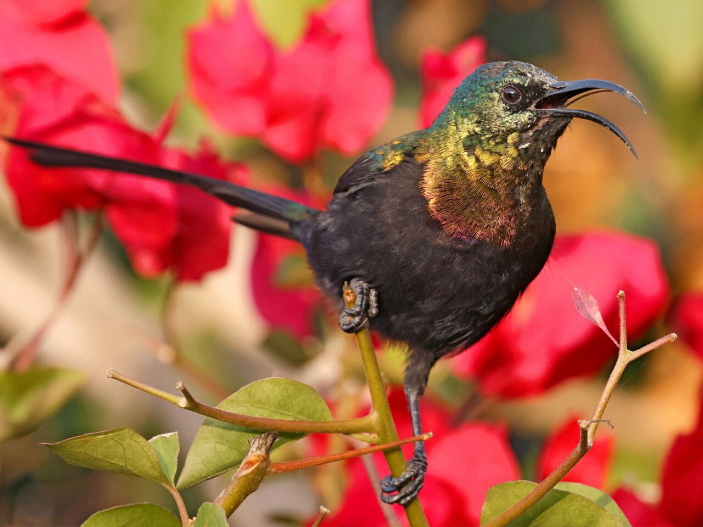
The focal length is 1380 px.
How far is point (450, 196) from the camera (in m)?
0.39
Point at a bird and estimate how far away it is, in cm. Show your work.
Pixel: (423, 218)
Opposite edges: (34, 160), (635, 155)
Apparent size = sqrt((635 - 34)**2 + (160 - 155)**2) = 601 px
True size ~ 17.2 cm
Depth = focal length * true size / apparent size = 1380 * 17.2 / 601 = 39.5 cm
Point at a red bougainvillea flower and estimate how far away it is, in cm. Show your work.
Pixel: (557, 320)
Opposite edges: (479, 387), (656, 248)
Apparent size = sqrt((656 - 479)**2 + (387 - 248)**2) = 225 px
True size ~ 7.0 cm
Depth = focal length * true size / apparent size = 1380 * 7.0 / 225 = 42.9 cm
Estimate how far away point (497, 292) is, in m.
0.39
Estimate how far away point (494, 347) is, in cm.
43.9
